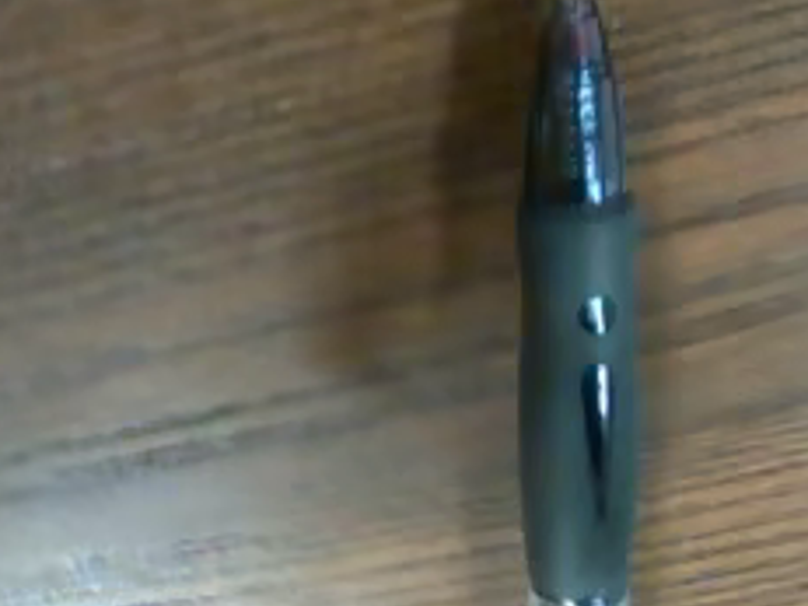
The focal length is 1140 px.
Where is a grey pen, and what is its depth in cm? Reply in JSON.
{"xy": [578, 218], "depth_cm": 9.9}
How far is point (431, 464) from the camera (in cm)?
11.9
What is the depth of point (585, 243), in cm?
10.0
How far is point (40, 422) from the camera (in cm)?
11.8
